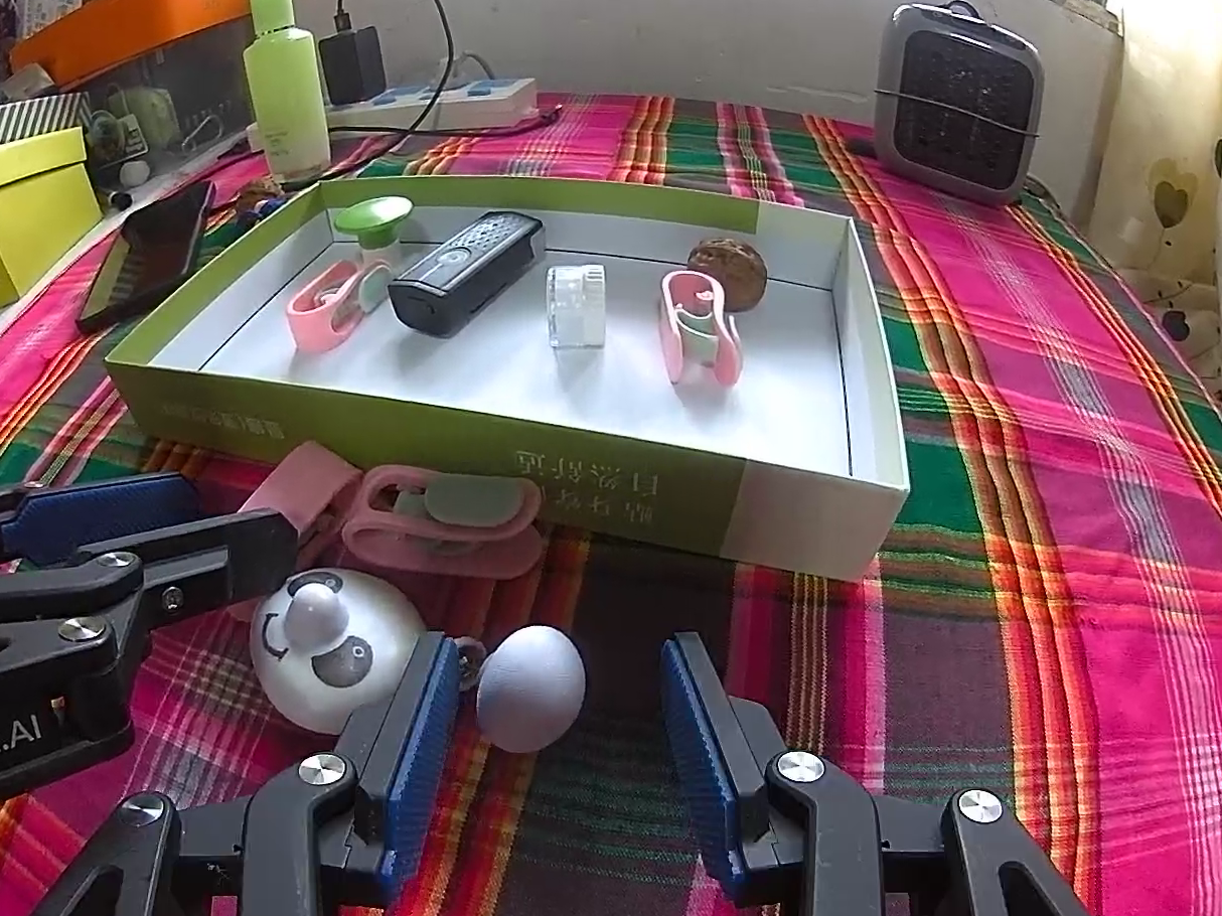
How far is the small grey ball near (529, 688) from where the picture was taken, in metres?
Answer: 0.110m.
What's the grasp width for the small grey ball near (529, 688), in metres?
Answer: 0.021m.
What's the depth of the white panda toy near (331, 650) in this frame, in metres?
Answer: 0.119m.
